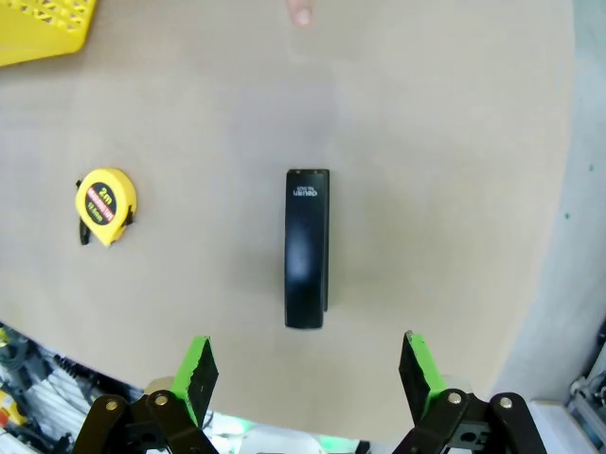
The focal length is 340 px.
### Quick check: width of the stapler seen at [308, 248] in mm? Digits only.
30

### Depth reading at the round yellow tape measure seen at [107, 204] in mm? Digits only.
269

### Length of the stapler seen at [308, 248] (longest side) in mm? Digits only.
114

